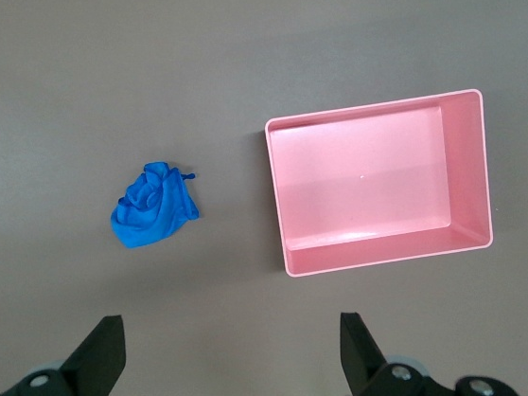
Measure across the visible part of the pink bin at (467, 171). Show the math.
Physical size: about 32.9 cm
Opposite edges: (275, 199), (486, 168)
Size in pixels = sqrt((486 - 275)^2 + (199 - 168)^2) = 213 px
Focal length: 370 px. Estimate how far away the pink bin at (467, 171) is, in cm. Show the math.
Distance from the camera = focal length * physical size / size in pixels = 370 * 32.9 / 213 = 57.2 cm
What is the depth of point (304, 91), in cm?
61.5
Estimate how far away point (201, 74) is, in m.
0.612
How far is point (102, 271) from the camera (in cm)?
65.3
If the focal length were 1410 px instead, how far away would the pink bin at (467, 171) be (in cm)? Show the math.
Distance from the camera = focal length * physical size / size in pixels = 1410 * 32.9 / 213 = 217.8 cm
